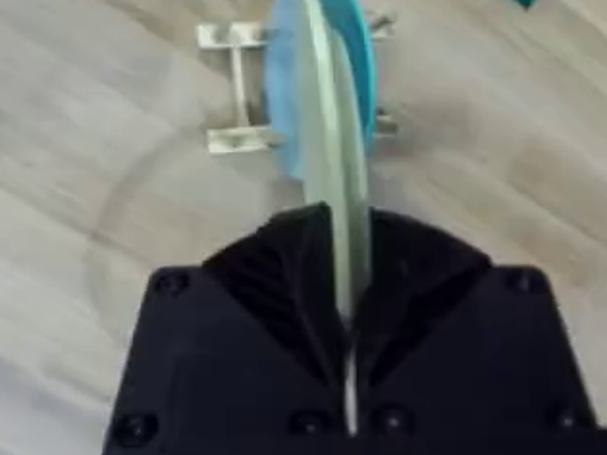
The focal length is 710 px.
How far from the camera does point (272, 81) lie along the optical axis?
1.473 feet

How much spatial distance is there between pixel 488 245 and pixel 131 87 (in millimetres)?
275

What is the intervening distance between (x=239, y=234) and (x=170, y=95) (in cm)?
10.4

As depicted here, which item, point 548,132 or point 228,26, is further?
point 548,132

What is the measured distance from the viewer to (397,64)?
0.49 meters

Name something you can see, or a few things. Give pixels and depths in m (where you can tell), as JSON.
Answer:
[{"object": "cream-yellow plate", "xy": [338, 224]}, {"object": "dish rack", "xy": [230, 139], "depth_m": 0.461}]

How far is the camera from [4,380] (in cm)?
47.4

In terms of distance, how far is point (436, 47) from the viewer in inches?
19.23

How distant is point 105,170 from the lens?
1.522 ft

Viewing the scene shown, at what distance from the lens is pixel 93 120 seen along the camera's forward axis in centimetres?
45.8

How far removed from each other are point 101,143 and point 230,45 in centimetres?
10.5

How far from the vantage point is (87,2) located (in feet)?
1.47

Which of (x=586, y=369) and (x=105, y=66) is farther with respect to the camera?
(x=586, y=369)

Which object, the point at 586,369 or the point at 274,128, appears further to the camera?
the point at 586,369

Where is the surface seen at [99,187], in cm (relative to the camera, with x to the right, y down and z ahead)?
(-13.2, -2.6, 46.5)

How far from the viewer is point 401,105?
0.49 metres

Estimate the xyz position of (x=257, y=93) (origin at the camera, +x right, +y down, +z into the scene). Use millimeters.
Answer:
(-31, -91, 473)
